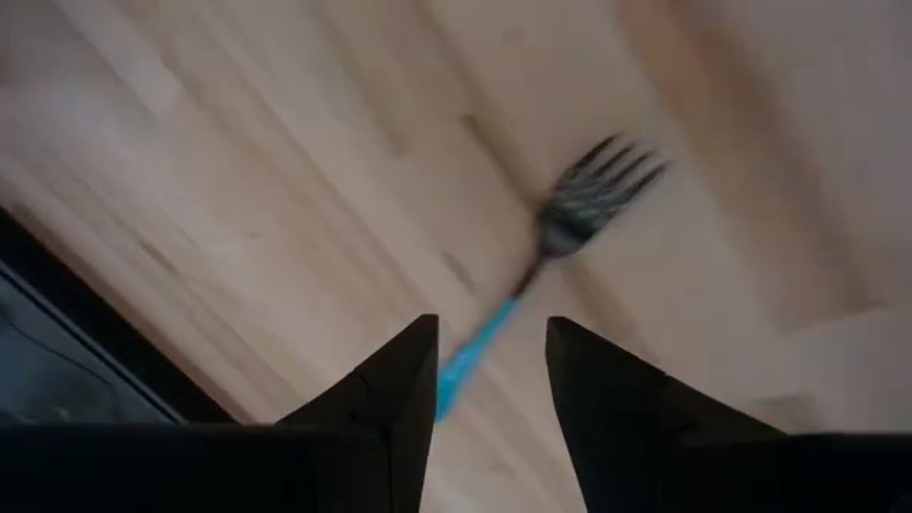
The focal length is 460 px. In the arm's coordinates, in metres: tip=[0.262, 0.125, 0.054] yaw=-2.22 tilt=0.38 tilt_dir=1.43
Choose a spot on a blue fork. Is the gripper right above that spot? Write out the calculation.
Blue fork: at (549, 250)
Where the gripper would land: (549, 226)
Offset right in the image ≈ 0.001 m
Offset up in the image ≈ -0.010 m
Image right, in the arm's axes = (cos(yaw), sin(yaw)) = (cos(-2.22), sin(-2.22)) = (-0.605, -0.797)
Image up, in the arm's axes = (-sin(yaw), cos(yaw)) = (0.797, -0.605)
Move = offset right × image right + offset up × image up = 0.001 × (-0.605, -0.797) + (-0.010) × (0.797, -0.605) = (-0.009, 0.005) m
New position = tip + move = (0.262, 0.125) + (-0.009, 0.005) = (0.253, 0.130) m
Length of the move = √((-0.009)² + 0.005²) = 0.010 m
Lined up (within 0.02 m)? 0.010 < 0.02, so yes
